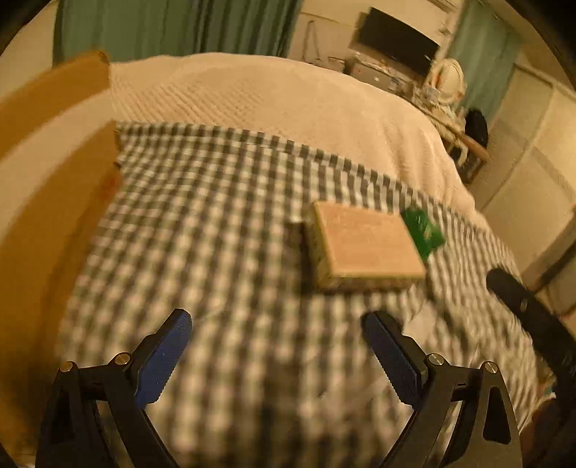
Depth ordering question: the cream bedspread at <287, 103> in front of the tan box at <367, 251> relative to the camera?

No.

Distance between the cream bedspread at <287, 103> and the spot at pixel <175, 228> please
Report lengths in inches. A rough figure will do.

9 in.

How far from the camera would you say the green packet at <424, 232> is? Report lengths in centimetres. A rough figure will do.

20 cm.

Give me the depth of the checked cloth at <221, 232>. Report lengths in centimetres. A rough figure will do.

17 cm.

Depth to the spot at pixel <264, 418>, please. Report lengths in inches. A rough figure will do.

4 in.

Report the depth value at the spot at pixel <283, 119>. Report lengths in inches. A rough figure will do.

10 in.

